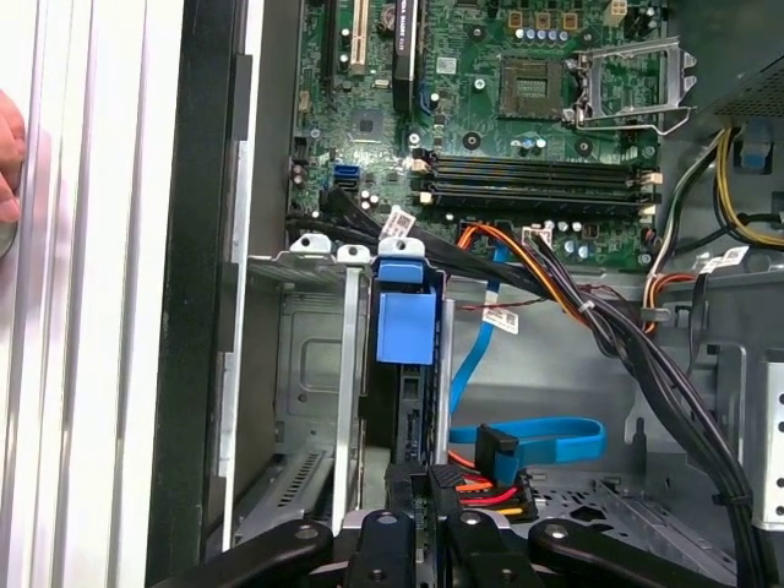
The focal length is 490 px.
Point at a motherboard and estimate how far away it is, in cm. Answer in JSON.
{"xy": [458, 113], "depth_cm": 32.9}
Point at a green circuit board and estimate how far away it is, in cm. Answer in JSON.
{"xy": [349, 123], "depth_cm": 33.0}
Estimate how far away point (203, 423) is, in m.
0.167
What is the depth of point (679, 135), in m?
0.329
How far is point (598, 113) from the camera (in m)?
0.323
